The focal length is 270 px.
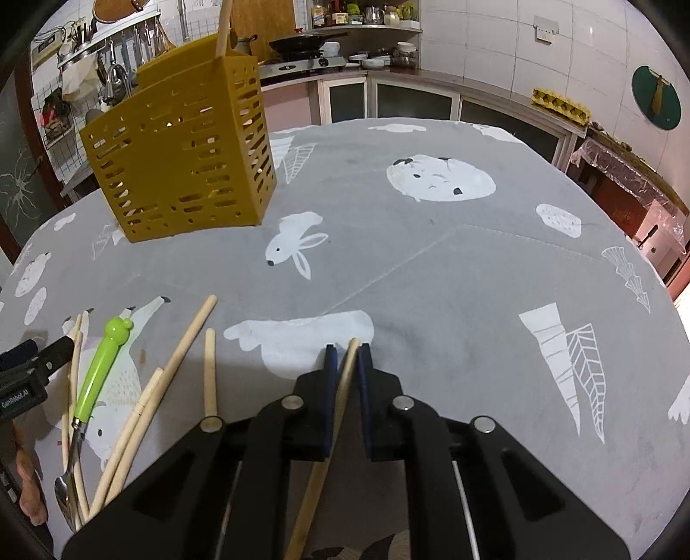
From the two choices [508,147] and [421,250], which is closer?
[421,250]

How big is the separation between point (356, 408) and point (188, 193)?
18.5 cm

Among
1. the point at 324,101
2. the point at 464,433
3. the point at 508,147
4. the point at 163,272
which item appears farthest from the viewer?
the point at 324,101

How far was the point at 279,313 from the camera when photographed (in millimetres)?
142

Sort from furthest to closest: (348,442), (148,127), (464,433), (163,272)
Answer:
(163,272)
(148,127)
(348,442)
(464,433)

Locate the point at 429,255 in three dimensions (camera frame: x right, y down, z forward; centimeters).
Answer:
(5.3, -1.8, 16.4)

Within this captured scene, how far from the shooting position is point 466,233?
0.579 ft

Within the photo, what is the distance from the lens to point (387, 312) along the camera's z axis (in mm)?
139

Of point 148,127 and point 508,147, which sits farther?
point 508,147

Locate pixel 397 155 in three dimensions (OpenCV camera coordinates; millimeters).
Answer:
(55, -137, 258)

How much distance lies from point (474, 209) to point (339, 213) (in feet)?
0.364

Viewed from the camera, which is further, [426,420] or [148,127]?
[148,127]

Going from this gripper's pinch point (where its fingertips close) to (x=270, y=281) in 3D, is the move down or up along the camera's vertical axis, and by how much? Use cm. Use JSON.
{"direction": "up", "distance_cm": 3.7}

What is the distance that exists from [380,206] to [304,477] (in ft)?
0.603

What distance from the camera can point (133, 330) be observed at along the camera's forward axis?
0.439 feet

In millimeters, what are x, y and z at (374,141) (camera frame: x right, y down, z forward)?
(34, -168, 282)

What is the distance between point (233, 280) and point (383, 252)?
9.6cm

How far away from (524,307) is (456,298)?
4.6cm

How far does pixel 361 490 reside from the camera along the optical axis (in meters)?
0.084

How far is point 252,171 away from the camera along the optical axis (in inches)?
6.82

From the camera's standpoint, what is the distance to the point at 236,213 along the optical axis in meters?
0.187

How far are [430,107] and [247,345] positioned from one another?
1.303 meters

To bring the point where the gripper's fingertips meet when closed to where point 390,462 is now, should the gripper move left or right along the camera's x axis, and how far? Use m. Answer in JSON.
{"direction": "right", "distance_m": 0.017}

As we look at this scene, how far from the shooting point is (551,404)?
0.095m

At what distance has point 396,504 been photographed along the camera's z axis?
7.8 cm

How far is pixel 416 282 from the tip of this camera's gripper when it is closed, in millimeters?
58

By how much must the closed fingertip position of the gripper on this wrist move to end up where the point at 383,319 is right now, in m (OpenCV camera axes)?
(0.018, -0.018, 0.007)
